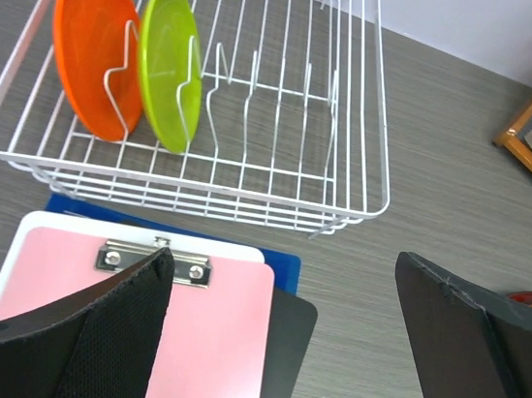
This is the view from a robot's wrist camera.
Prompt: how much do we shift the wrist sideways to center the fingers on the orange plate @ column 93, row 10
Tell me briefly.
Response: That's 17.1 cm left.

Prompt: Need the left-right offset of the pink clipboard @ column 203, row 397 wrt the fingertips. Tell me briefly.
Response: Best guess: 7.4 cm left.

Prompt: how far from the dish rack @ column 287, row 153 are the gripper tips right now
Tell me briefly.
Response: Around 30.8 cm, I'd say.

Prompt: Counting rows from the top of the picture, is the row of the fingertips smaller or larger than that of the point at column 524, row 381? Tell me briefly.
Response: The row number is smaller for the fingertips.

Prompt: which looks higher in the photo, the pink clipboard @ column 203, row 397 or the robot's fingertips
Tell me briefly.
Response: The robot's fingertips are higher in the photo.

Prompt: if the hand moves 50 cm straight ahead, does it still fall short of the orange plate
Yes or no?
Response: No

